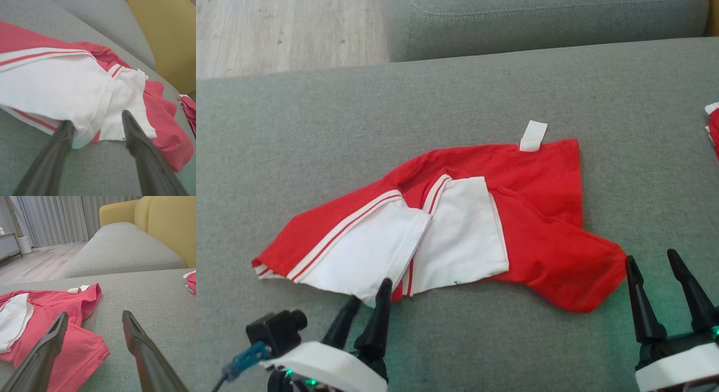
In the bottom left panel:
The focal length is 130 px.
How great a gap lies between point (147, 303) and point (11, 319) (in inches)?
9.73

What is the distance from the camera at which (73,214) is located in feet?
10.914

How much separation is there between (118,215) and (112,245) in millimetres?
2023

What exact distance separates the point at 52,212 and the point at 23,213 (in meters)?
0.768

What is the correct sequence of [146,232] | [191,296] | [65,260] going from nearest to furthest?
[191,296] < [146,232] < [65,260]

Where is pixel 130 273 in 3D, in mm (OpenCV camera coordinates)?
(99, -63, 423)

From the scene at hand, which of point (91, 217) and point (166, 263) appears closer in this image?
point (166, 263)

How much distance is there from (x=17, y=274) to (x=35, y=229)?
7.577 feet

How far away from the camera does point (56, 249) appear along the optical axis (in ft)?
9.960

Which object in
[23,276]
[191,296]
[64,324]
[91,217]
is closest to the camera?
[64,324]

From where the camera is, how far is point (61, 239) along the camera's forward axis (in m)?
3.626

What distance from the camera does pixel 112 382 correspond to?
0.142 metres

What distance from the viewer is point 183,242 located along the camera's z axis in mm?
636

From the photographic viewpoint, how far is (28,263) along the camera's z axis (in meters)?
2.331

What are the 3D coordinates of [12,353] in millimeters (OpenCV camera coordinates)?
(-116, 81, 171)

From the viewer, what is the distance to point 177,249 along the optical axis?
0.698 metres

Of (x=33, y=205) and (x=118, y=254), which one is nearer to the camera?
(x=118, y=254)

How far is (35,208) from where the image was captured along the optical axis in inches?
132.30

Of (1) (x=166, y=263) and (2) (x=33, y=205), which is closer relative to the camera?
(1) (x=166, y=263)

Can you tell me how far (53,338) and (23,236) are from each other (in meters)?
3.750

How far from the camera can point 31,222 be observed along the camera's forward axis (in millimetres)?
3518

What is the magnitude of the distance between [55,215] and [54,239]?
0.554 meters

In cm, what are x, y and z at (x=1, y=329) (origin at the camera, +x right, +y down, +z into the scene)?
(-16.5, 6.1, 21.7)
